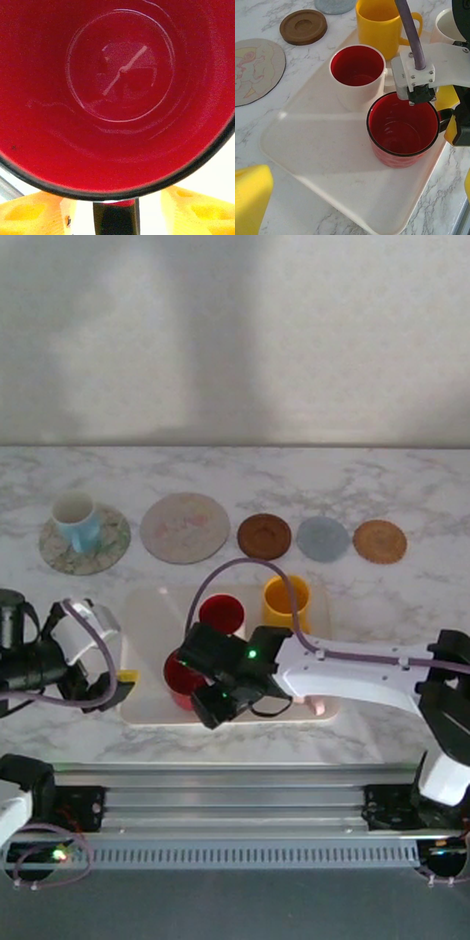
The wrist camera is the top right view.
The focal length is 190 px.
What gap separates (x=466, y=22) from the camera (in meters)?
0.103

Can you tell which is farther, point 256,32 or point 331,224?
point 256,32

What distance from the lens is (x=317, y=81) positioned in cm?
37.9

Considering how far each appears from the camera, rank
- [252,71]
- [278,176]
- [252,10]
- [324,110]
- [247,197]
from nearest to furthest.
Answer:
1. [247,197]
2. [278,176]
3. [324,110]
4. [252,71]
5. [252,10]

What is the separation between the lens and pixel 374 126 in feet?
0.874

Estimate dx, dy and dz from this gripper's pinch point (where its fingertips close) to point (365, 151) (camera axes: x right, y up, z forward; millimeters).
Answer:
(13, -26, 211)

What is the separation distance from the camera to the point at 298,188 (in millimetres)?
297

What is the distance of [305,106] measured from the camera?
35.7 centimetres

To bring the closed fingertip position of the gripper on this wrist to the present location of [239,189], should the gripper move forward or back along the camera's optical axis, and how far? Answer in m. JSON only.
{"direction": "back", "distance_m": 0.018}

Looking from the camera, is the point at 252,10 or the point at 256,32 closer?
the point at 256,32

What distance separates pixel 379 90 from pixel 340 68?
7.9 centimetres

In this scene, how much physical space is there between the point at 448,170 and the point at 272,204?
10.59 inches

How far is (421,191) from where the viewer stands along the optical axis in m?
0.265

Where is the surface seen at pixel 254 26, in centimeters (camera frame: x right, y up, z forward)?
(-23.8, 22.1, 47.9)

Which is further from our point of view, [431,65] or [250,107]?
[250,107]

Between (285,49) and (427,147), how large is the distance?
1.220ft

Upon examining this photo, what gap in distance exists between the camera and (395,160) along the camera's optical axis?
0.764 feet

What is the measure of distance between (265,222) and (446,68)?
307 mm

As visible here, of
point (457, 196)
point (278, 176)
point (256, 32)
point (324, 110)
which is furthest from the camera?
point (256, 32)

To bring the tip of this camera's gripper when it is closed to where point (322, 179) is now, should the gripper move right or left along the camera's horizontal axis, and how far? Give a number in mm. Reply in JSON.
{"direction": "left", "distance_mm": 53}

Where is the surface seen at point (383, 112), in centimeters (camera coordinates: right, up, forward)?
(4.4, 0.7, 27.4)

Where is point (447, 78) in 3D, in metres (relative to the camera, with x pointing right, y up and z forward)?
(0.079, 0.032, 0.154)

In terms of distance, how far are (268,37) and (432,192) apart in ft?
1.533

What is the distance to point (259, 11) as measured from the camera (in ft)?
1.654

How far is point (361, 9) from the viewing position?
1.093ft

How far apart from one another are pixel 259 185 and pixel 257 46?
0.437 metres

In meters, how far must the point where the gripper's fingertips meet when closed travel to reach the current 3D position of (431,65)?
0.107
